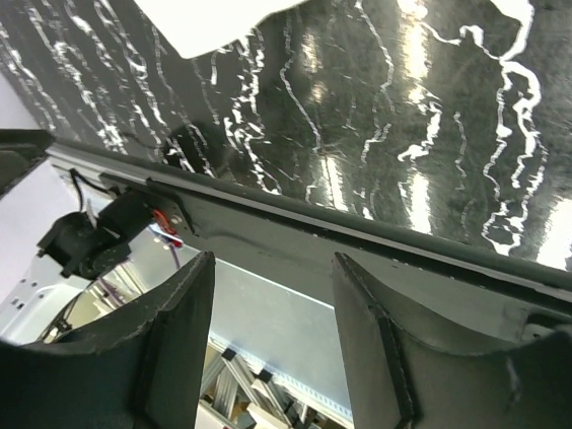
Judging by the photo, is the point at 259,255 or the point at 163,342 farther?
the point at 259,255

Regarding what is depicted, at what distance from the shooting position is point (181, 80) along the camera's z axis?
36.6cm

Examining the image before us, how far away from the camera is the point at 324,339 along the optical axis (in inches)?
22.30

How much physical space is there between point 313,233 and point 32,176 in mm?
634

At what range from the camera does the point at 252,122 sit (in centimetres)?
34.9

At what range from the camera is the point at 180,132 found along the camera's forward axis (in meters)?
0.427

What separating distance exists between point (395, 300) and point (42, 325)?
0.548 meters

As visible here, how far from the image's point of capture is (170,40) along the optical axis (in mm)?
293

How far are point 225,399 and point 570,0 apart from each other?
2772mm

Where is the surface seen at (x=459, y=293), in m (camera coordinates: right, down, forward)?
(0.148, 0.067, 0.341)

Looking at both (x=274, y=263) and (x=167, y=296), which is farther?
(x=274, y=263)

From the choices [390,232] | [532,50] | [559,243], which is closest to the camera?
[532,50]

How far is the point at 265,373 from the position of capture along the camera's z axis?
85.5cm

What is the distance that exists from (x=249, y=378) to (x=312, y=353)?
0.392m

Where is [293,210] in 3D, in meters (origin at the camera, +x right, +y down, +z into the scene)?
(0.008, -0.004, 0.415)

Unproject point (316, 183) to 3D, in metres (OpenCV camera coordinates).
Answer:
(0.027, -0.028, 0.354)

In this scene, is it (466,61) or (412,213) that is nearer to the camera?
(466,61)

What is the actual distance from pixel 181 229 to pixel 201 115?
247 mm

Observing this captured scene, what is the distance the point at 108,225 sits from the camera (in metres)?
0.543

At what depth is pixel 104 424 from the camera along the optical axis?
0.061m

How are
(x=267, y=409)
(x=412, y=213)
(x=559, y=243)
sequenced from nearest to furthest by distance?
(x=559, y=243), (x=412, y=213), (x=267, y=409)

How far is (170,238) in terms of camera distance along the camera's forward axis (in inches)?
25.79

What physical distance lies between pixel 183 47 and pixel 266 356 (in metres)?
0.638
